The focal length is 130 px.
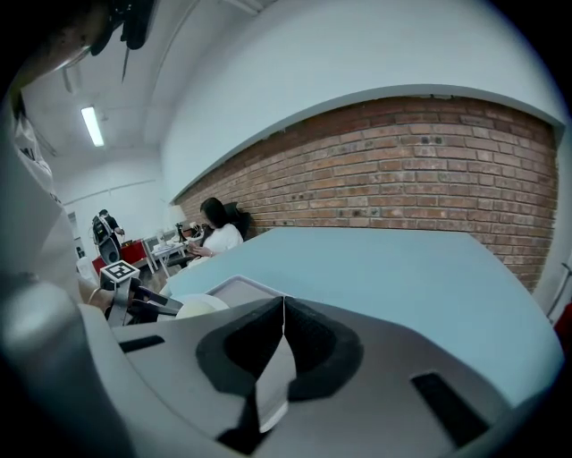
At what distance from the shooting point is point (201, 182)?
1768mm

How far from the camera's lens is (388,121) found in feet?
1.51

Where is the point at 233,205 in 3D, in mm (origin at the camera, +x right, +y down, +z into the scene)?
(-464, -225, 1177)

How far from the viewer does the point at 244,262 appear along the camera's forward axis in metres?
0.57

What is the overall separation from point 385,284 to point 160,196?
4.68m

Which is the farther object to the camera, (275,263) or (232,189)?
(232,189)

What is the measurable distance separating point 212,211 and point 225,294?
2.891 ft

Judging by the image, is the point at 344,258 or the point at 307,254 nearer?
the point at 344,258

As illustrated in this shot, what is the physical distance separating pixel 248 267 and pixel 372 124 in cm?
90.6

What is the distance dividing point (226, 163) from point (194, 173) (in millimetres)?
622

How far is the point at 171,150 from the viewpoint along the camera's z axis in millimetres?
2033

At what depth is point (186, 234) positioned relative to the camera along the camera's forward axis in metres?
1.28

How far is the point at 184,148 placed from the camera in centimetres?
156.1

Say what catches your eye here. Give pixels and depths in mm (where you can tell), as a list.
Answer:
- plate (201, 306)
- brick wall (402, 178): 514 mm
- tray (233, 288): 369 mm

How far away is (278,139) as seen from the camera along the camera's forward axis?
0.85 m

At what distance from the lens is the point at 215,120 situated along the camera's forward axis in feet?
3.22

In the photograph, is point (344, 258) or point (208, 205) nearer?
point (344, 258)

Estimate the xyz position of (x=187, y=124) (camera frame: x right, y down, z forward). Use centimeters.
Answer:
(-135.0, -146.0, 134.5)
